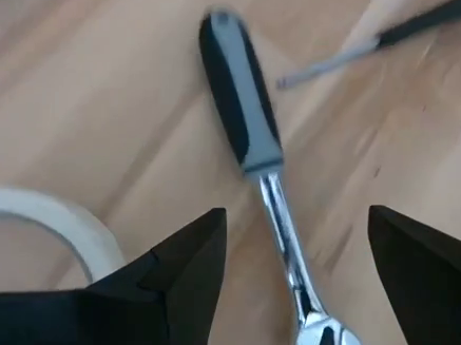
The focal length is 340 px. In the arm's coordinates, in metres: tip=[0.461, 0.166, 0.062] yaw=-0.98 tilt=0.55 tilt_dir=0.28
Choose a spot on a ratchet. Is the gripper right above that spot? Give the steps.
Ratchet: at (261, 159)
Spot straight below the gripper: (269, 218)
Error right in the image ≈ -0.004 m
Error up in the image ≈ 0.026 m
Image right, in the arm's axes = (cos(yaw), sin(yaw)) = (cos(-0.98), sin(-0.98)) = (0.557, -0.830)
Image up, in the arm's axes = (-sin(yaw), cos(yaw)) = (0.830, 0.557)
Move = error right × image right + error up × image up = -0.004 × (0.557, -0.830) + 0.026 × (0.830, 0.557) = (0.019, 0.018) m
Target = tip + move = (0.461, 0.166) + (0.019, 0.018) = (0.480, 0.184) m
Distance to move = √(0.019² + 0.018²) = 0.026 m
Lined up (within 0.02 m)? 0.026 ≥ 0.02, so no
